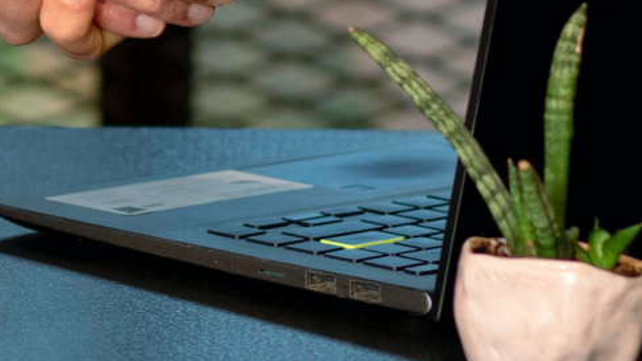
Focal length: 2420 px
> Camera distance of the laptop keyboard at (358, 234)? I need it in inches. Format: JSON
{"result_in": 31.3}
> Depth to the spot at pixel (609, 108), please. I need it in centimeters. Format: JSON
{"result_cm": 72.6}
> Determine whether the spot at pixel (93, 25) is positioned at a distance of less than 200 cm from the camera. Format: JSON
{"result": true}
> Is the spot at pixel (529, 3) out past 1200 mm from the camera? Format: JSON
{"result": false}
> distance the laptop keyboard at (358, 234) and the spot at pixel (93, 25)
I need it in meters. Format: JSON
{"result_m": 0.316}
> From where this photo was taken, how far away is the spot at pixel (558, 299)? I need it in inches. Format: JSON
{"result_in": 24.9}
